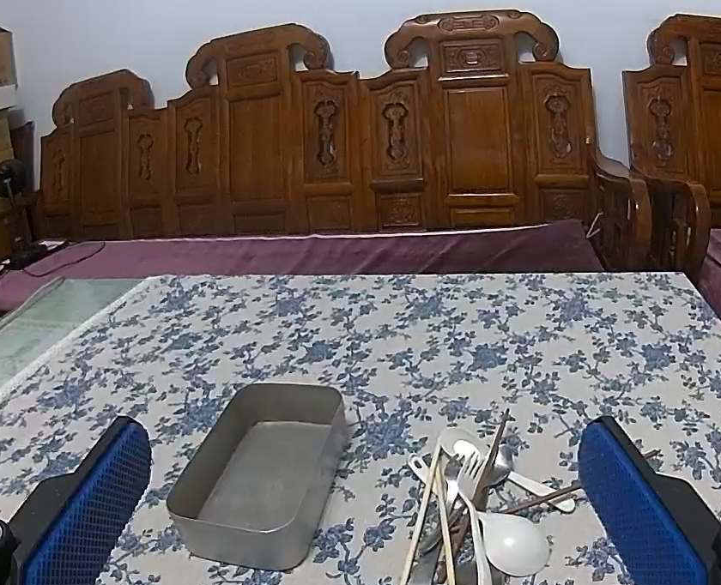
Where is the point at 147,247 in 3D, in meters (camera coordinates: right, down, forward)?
(-0.729, -0.151, 1.702)

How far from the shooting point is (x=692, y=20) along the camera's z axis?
47.49 inches

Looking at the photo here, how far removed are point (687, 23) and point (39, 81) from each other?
2491 millimetres

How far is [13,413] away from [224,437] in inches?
14.92

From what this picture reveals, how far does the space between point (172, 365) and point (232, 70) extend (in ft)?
4.116

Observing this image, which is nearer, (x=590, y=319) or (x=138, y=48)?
(x=590, y=319)

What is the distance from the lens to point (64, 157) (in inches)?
74.48

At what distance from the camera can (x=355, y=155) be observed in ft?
5.225

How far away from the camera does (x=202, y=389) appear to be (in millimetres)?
675

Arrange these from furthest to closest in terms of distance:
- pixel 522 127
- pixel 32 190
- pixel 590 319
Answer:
pixel 32 190
pixel 522 127
pixel 590 319

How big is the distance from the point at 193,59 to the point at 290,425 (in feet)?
5.023

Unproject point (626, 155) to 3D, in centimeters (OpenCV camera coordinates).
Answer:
(82.0, -41.8, 144.8)

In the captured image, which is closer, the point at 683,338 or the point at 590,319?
the point at 683,338

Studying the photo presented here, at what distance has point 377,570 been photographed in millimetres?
394

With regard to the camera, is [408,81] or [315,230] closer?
[408,81]

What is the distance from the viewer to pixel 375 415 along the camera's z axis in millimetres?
595

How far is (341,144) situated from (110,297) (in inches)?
34.61

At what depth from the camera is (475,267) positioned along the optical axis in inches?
49.31

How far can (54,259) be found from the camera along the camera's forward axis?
1.714 meters

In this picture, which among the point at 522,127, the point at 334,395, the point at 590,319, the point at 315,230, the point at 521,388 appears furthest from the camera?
the point at 315,230

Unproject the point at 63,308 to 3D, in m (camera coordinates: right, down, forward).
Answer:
(-0.625, 0.037, 0.989)

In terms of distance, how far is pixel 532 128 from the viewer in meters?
1.441

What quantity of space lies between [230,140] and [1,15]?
147.3 centimetres
